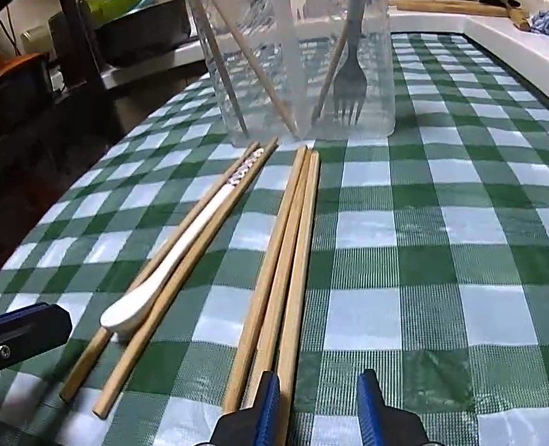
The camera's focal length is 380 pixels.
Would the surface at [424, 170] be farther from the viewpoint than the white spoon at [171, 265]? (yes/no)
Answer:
yes
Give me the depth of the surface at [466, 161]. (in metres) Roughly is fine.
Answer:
approx. 0.23 m
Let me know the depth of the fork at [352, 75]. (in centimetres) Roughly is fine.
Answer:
approx. 26 cm
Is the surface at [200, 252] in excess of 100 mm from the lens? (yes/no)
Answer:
yes
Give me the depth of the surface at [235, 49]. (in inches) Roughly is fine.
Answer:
approx. 11 in
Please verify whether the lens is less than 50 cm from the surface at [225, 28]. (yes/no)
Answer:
yes
